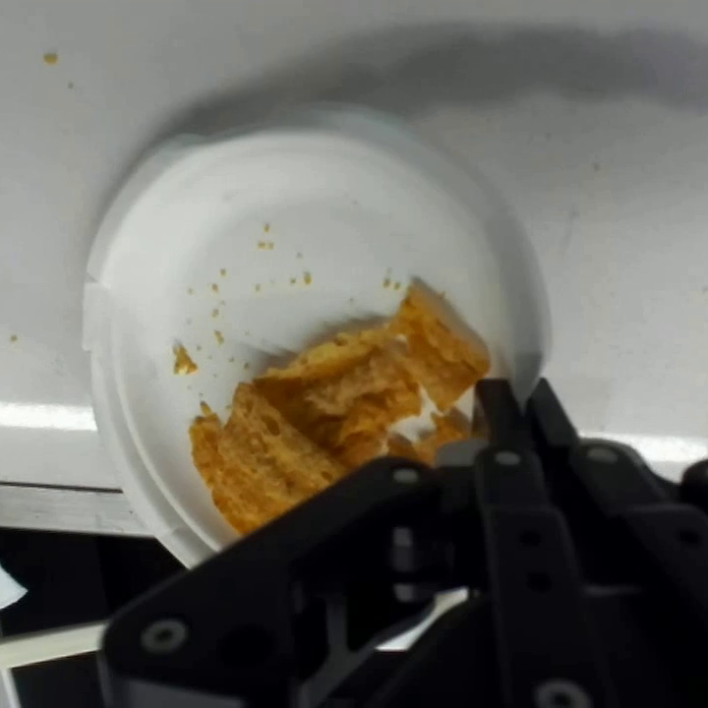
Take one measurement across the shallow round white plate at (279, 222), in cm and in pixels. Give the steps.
Real span ≈ 12.0 cm
Opposite edges: (93, 398), (491, 191)
Span in the image = √((491 − 93)² + (398 − 191)²) = 449 px
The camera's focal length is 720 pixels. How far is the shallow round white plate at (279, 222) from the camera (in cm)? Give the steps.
Depth = focal length × real span / span in the image = 720 × 12.0 / 449 = 19.2 cm
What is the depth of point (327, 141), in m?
0.17
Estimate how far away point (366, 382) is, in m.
0.18
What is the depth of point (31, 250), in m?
0.22
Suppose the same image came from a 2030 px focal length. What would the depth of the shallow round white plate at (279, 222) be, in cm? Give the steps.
Depth = focal length × real span / span in the image = 2030 × 12.0 / 449 = 54.3 cm
